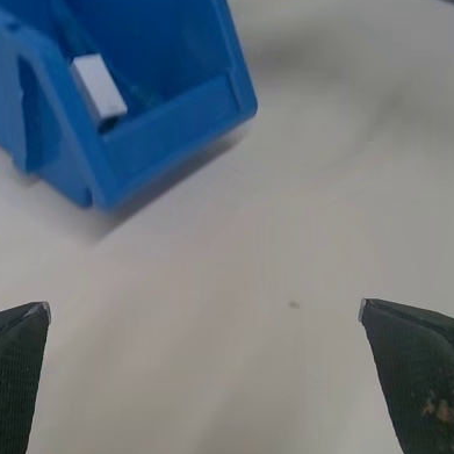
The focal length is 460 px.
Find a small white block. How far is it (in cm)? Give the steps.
Position in the image: (106, 103)
Opposite edges: (84, 56), (112, 118)
Apparent size = √((112 − 84)² + (118 − 56)²) = 68 px
Real size ≈ 3.8 cm
Distance from the camera = focal length × real size / apparent size = 460 × 3.8 / 68 = 25.7 cm
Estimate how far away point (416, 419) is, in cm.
8.1
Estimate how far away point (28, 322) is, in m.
0.09
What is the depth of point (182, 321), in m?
0.20
